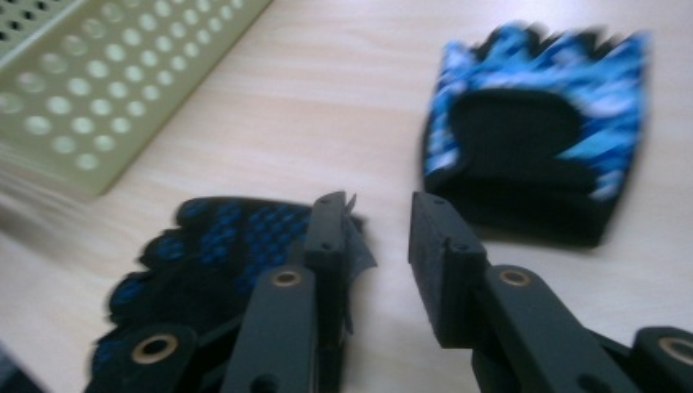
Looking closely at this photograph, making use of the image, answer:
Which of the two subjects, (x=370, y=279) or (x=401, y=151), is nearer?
(x=370, y=279)

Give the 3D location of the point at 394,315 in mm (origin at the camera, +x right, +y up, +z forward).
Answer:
(18, -45, 134)

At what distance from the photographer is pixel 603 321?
11.4cm

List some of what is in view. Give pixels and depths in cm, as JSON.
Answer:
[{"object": "blue patterned glove", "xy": [530, 121], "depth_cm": 15.0}, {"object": "black glove", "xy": [213, 246], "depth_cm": 16.7}, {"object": "pale yellow perforated basket", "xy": [98, 99], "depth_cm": 20.8}]

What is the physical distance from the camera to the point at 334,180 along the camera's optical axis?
0.179 meters

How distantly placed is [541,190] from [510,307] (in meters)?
0.081

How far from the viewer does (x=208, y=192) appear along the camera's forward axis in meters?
0.201

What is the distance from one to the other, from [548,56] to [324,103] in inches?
4.69

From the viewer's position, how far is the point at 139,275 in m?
0.172

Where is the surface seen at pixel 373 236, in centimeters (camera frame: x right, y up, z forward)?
(1.2, -1.8, 15.5)

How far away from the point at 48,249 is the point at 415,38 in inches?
10.27

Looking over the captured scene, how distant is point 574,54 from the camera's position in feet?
0.538

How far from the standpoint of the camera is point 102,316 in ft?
0.571

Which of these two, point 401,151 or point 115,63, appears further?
point 115,63

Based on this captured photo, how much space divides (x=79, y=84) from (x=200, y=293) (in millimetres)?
144

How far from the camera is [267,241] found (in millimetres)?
157

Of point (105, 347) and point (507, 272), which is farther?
point (105, 347)

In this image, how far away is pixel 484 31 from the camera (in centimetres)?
20.8
